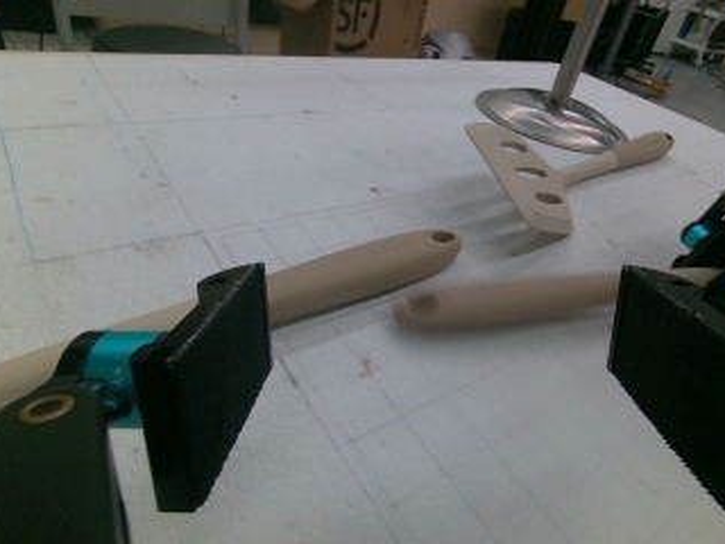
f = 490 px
In camera coordinates, the spot at (458, 298) has a depth of 20.1 centimeters.
The camera is separated from the held handle located at (504, 302) by 20.5 centimeters.
The camera is separated from the spot at (270, 137) by 32.8 centimeters.
The depth of the spot at (302, 153) is 31.8 centimeters.
Checking the spot at (214, 87) against the spot at (393, 511), the one with less depth is the spot at (393, 511).
